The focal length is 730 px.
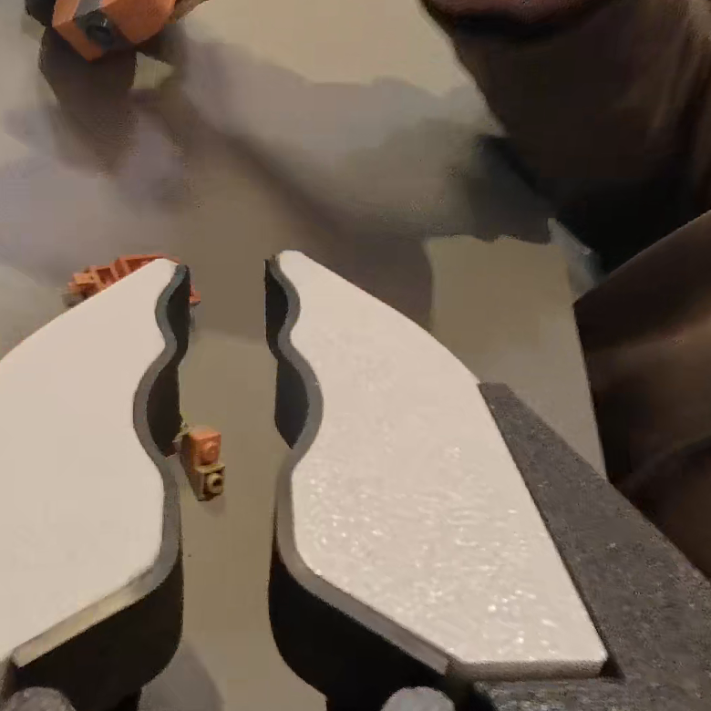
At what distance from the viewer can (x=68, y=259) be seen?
196 millimetres

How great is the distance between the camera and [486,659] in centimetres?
6.8

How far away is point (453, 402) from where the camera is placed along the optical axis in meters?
0.096

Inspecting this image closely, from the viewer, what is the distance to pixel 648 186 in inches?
15.83

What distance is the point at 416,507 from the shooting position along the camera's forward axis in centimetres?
8.1

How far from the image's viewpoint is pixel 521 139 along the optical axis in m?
0.374
